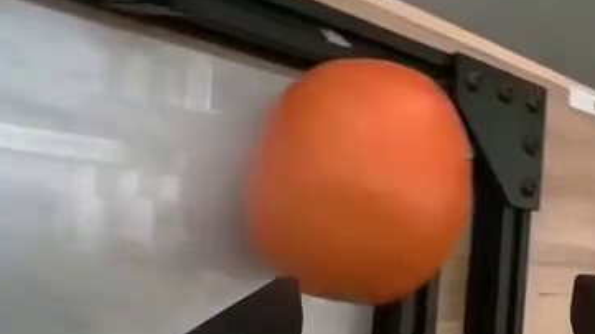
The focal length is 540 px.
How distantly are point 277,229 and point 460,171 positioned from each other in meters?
0.057

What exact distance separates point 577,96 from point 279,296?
0.882 ft

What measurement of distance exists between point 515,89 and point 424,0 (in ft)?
3.939

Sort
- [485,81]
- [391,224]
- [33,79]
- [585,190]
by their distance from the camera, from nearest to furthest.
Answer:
[391,224] → [33,79] → [485,81] → [585,190]

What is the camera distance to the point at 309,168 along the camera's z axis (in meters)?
0.149

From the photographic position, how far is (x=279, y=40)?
0.628 feet

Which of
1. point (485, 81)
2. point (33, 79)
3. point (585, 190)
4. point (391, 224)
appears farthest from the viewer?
point (585, 190)

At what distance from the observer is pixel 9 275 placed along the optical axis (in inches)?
6.37

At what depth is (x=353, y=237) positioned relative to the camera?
14.6 centimetres

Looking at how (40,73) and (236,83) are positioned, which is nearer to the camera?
(40,73)

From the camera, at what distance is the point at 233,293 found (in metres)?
0.190

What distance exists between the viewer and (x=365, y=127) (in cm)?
14.7

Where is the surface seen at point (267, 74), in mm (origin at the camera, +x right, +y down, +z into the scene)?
(-10, -33, 202)

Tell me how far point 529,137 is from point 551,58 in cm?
154.0

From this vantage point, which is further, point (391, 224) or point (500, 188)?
point (500, 188)

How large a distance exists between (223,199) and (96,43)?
61 mm

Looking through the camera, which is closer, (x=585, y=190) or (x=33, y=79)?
(x=33, y=79)

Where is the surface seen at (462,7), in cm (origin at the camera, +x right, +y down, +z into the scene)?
(44.2, -42.7, 141.3)

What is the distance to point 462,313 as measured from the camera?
0.238 m

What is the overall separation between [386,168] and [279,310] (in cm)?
6.5

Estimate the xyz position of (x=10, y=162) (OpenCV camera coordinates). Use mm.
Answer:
(-78, -1, 165)

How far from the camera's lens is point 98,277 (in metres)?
0.172

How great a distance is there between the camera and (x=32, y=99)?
0.169m
